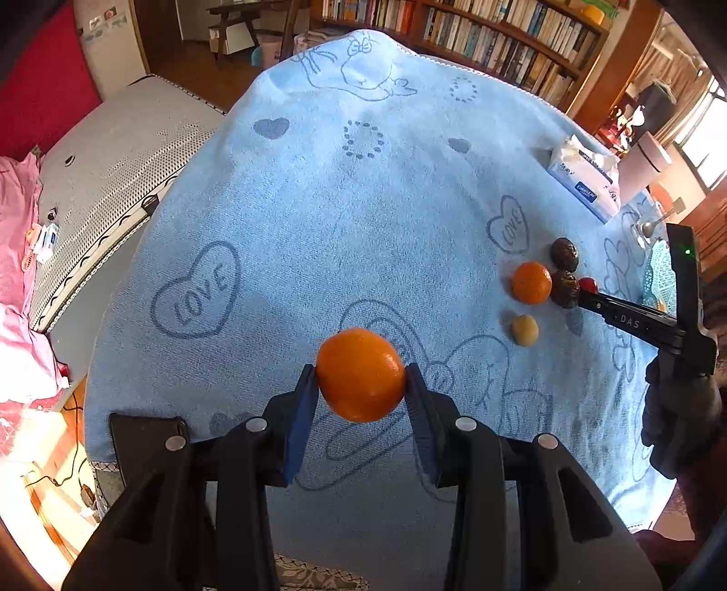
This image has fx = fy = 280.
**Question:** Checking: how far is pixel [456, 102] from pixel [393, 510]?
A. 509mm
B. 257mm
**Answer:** A

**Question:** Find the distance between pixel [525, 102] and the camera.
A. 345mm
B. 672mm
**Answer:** A

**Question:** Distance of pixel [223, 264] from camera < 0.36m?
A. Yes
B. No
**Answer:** A

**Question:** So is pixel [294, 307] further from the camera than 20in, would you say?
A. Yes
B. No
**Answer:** B

